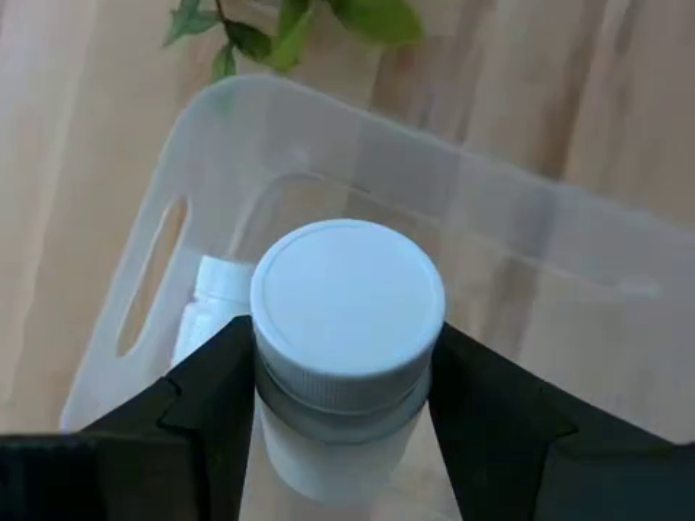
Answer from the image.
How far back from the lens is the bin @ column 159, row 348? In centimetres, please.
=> Around 20.8 cm
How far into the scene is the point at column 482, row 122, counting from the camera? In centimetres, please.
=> Around 20.8 cm
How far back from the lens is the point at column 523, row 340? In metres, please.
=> Around 0.209 m
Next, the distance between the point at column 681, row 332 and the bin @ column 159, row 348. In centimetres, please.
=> Around 22.7 cm
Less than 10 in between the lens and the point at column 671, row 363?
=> Yes
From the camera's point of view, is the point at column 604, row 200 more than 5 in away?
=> Yes
